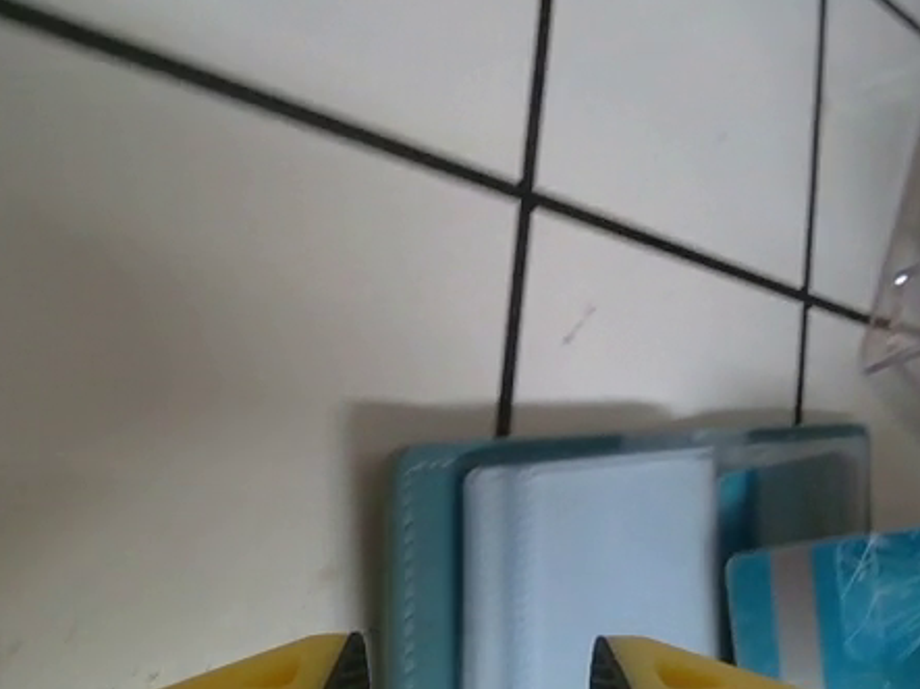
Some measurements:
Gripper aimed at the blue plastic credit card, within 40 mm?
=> nope
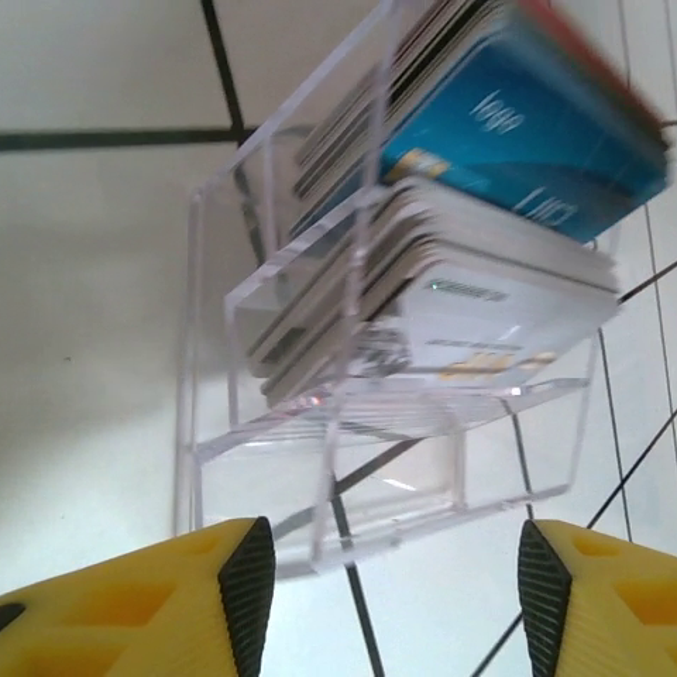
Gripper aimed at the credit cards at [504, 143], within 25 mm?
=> nope
